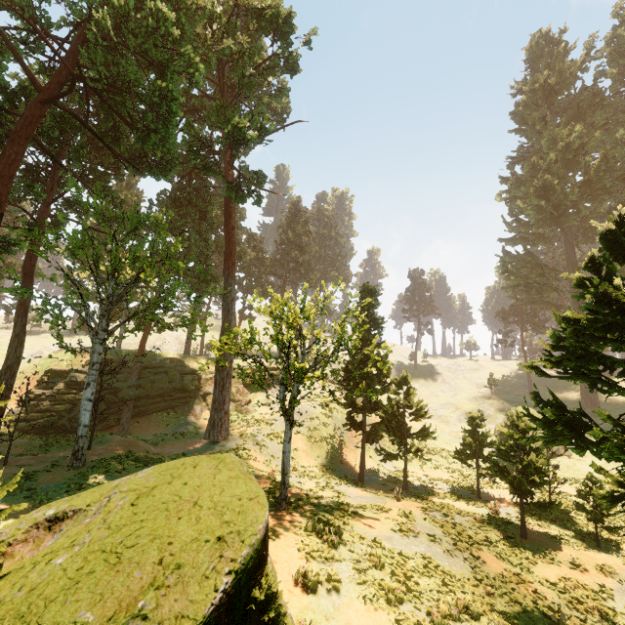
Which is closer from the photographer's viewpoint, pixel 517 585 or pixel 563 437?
pixel 563 437

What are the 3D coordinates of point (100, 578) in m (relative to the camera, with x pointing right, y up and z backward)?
(-2.87, -3.59, -4.22)

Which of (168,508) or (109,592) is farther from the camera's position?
(168,508)

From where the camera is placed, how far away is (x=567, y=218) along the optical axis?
47469mm

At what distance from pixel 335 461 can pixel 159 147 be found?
2641 cm

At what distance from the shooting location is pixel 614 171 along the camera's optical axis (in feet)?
138

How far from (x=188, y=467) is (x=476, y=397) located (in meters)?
51.0

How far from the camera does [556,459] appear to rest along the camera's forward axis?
31547 mm

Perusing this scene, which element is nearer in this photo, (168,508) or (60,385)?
(168,508)

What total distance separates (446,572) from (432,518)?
5.37 metres

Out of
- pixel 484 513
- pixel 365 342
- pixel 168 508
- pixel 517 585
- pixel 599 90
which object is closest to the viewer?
pixel 168 508

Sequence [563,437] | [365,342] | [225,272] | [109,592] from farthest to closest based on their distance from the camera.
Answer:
[225,272] > [365,342] > [563,437] > [109,592]

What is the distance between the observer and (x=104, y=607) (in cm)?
383

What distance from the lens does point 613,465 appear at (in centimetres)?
2944

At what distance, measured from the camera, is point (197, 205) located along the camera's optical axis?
32969mm

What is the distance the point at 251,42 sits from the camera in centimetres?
3534

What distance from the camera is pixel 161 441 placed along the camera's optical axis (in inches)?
1096

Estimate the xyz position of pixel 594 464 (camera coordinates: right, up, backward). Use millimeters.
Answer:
(10678, -5755, -11844)

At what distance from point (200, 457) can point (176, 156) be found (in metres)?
22.3

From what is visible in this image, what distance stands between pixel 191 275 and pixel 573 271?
5502cm

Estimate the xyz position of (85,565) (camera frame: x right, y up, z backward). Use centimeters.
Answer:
(-327, -365, -450)

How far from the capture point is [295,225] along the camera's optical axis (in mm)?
56781

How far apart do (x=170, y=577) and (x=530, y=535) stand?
20649 millimetres
